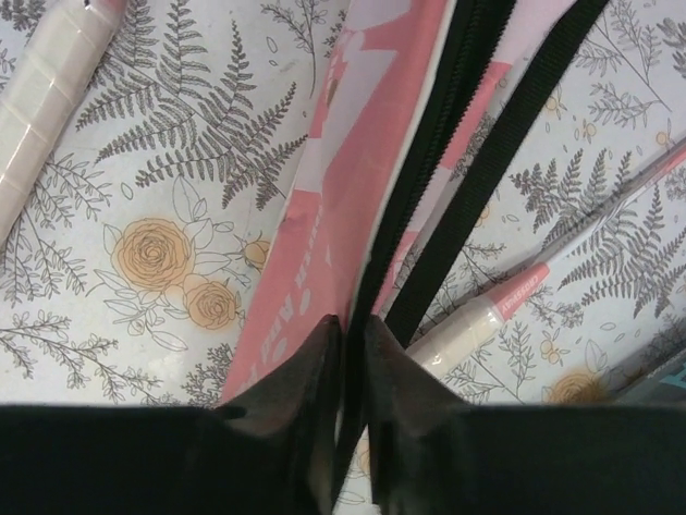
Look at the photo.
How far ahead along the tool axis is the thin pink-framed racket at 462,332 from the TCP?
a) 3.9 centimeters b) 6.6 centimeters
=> b
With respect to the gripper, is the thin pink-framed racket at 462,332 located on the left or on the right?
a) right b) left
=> a
